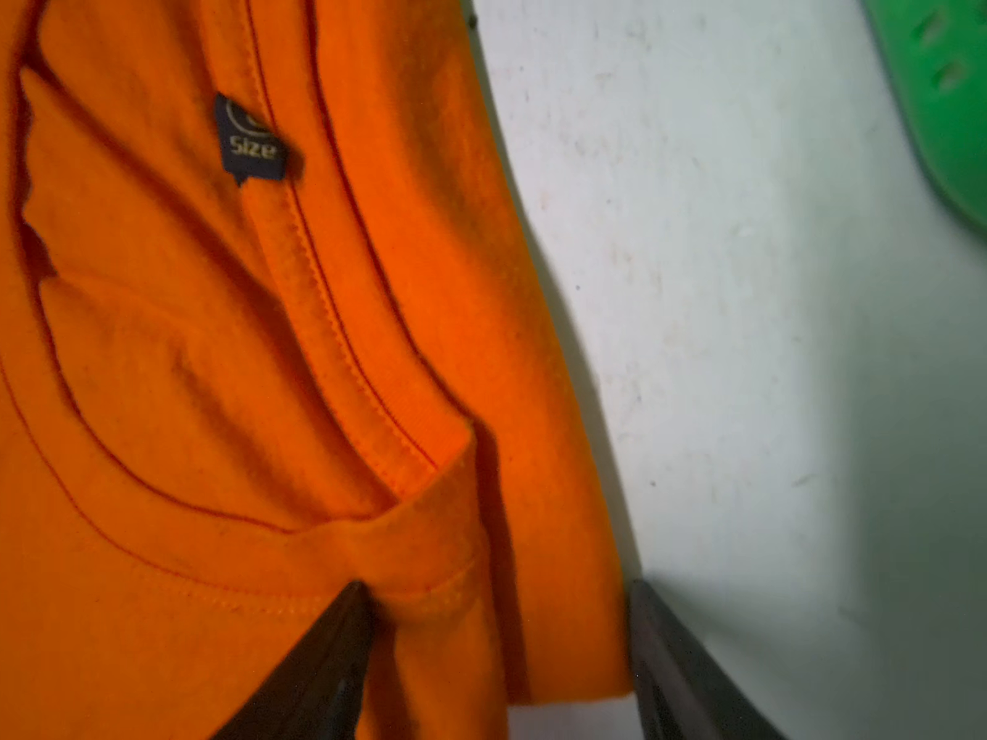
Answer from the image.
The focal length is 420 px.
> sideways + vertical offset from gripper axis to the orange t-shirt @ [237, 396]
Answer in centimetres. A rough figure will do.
Move 6 cm left and 4 cm up.
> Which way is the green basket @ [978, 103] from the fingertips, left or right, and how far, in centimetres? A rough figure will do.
About 7 cm right, I think.
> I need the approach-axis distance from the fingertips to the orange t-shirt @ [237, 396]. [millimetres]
21 mm in the pointing direction.
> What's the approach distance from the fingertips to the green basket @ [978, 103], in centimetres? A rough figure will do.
1 cm forward.
